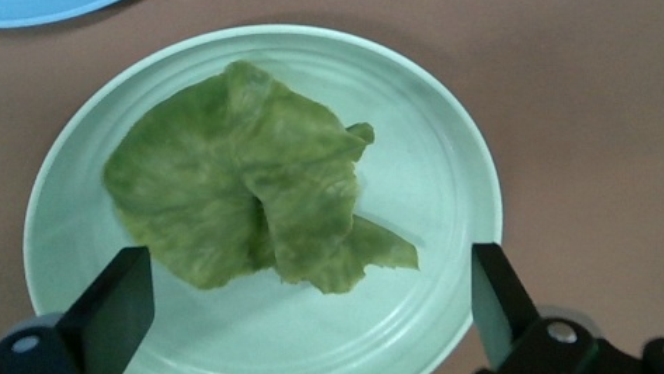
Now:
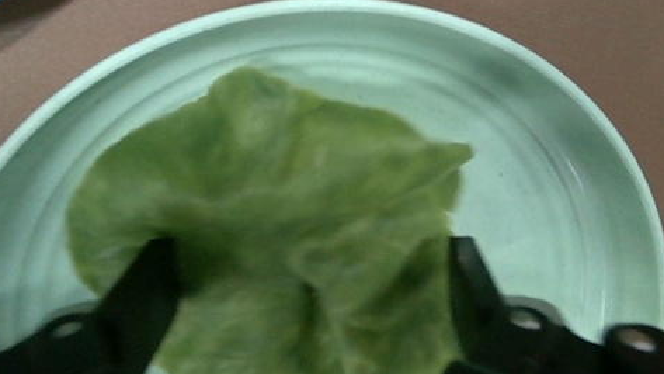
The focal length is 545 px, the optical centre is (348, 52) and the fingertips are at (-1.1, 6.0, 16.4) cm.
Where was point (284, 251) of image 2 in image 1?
[244, 176]
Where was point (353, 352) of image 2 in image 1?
[281, 242]
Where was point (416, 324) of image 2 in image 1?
[325, 232]
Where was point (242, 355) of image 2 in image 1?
[211, 244]
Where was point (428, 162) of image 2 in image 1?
[345, 143]
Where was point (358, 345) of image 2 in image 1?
[285, 238]
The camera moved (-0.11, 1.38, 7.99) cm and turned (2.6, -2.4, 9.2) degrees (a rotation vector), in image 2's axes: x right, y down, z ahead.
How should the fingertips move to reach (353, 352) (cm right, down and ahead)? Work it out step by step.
Same point in image 1: (281, 242)
Lens distortion: small
With the camera's turn undone = (281, 242) rotated by (-2.6, 2.4, -9.2) degrees = (337, 276)
Disparity in y = 276 - 352 = -76 px
Pixels from centre = 276 - 52 = 224 px
Depth = (focal length * move down - pixels from centre * move ahead) / disparity = (545 * 1.38 - 224 * 7.99) / (-76) = (752.1 - 1789.76) / (-76) = -1037.66 / (-76) = 13.7 cm
Right of the camera = (x - centre x) * depth / focal length = (353 - 348) * 13.7 / 545 = 0.1 cm
Down from the camera = (y - centre y) * depth / focal length = (352 - 52) * 13.7 / 545 = 7.5 cm
Offset = (right, down, depth) - fingertips = (0.1, 7.5, 13.7) - (-1.1, 6.0, 16.4) = (1.2, 1.5, -2.7) cm
Between the fingers? maybe
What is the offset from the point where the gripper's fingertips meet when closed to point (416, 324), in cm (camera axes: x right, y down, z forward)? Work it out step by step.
Same point in image 1: (325, 232)
Lens distortion: small
With the camera's turn undone = (325, 232) rotated by (-2.6, 2.4, -9.2) degrees = (379, 259)
Disparity in y = 259 - 324 = -65 px
Pixels from centre = 259 - 52 = 207 px
Depth = (focal length * move down - pixels from centre * move ahead) / disparity = (545 * 1.38 - 207 * 7.99) / (-65) = (752.1 - 1653.93) / (-65) = -901.83 / (-65) = 13.9 cm
Right of the camera = (x - centre x) * depth / focal length = (416 - 348) * 13.9 / 545 = 1.7 cm
Down from the camera = (y - centre y) * depth / focal length = (324 - 52) * 13.9 / 545 = 6.9 cm
Offset = (right, down, depth) - fingertips = (1.7, 6.9, 13.9) - (-1.1, 6.0, 16.4) = (2.8, 0.9, -2.5) cm
Between the fingers? maybe
